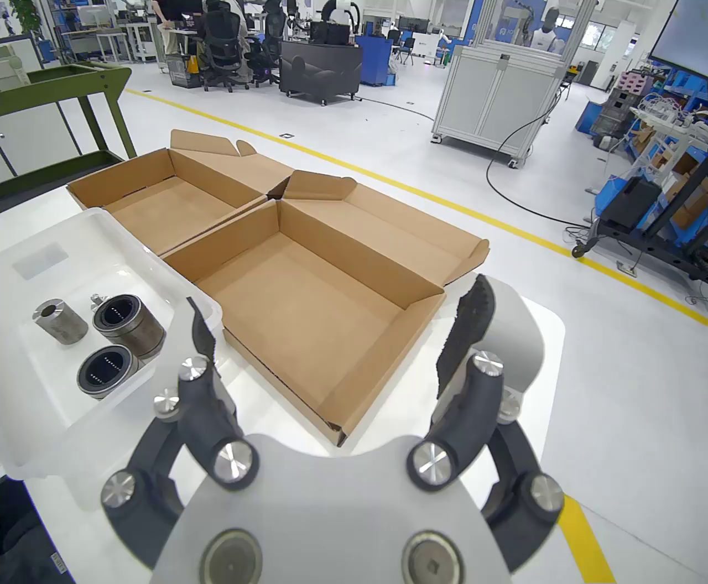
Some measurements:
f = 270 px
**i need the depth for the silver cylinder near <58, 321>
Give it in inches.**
12 inches

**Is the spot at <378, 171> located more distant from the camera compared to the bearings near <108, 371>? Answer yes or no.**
Yes

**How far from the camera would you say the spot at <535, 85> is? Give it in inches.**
82 inches

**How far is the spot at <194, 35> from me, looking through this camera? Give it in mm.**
3361 millimetres

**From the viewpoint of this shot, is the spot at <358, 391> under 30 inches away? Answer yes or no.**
Yes

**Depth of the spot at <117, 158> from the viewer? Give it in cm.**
99 centimetres

